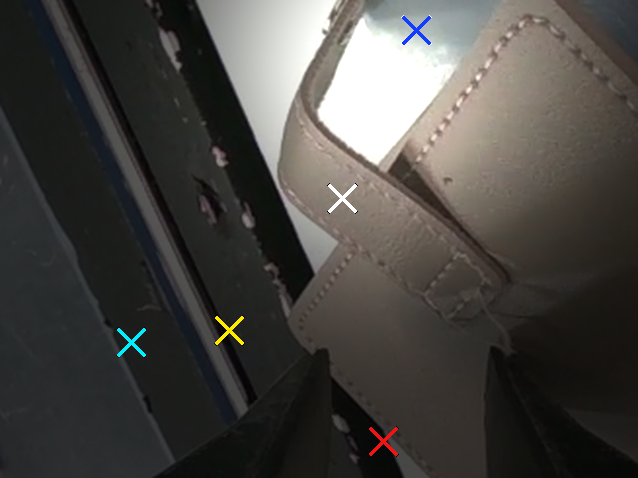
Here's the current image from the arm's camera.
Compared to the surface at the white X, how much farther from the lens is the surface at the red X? Roughly 3.6 inches farther from the camera.
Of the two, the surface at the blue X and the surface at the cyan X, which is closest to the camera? I'd say the surface at the blue X.
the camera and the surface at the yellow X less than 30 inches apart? yes
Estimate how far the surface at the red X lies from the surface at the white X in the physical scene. 4.4 inches or so.
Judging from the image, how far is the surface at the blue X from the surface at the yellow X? Looks like 5.2 inches.
